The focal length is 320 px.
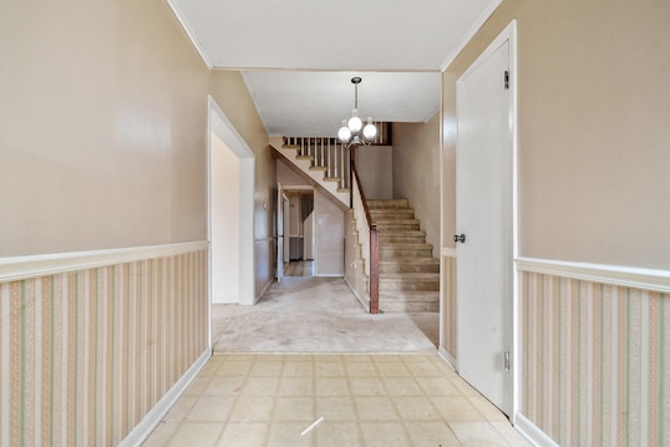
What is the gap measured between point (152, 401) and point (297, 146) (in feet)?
15.6

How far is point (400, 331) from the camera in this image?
9.93ft

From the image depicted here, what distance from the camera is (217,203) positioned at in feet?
13.8

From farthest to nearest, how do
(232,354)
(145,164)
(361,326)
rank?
(361,326), (232,354), (145,164)

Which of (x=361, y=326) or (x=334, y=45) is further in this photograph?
(x=361, y=326)

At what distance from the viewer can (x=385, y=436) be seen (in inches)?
58.5

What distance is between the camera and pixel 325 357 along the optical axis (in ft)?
7.83

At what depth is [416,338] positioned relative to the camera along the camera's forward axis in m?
2.85

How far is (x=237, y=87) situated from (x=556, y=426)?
3365mm

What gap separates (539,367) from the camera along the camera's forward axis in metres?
1.43

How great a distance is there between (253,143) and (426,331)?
2974 millimetres

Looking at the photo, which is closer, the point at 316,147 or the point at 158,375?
the point at 158,375

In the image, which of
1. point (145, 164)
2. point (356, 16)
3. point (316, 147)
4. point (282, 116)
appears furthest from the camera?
point (316, 147)

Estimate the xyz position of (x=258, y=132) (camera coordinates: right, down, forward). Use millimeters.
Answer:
(-1071, -1255, 4414)

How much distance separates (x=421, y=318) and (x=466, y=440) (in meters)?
2.08

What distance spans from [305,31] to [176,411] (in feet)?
7.57

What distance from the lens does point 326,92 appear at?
3.66 m

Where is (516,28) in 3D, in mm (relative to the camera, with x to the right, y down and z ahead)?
(868, -940, 1603)

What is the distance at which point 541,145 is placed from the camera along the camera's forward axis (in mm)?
1431

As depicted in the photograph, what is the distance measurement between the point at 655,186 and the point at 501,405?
1299 mm

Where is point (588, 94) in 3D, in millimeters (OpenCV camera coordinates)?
(899, -460, 1192)

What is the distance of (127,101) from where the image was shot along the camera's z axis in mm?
1289

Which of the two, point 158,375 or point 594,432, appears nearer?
point 594,432
